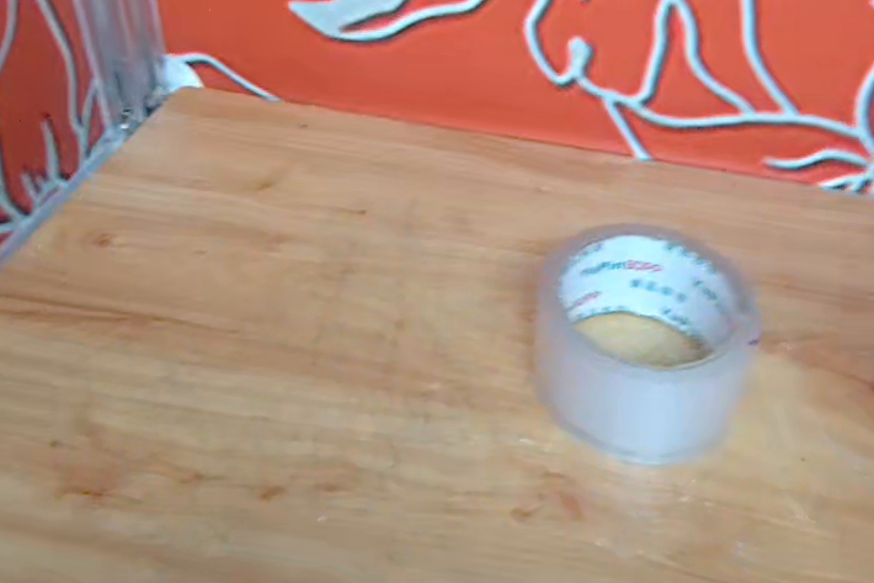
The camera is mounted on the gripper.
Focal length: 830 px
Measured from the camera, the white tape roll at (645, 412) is 32 centimetres away.
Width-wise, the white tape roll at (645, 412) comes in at 9 centimetres.
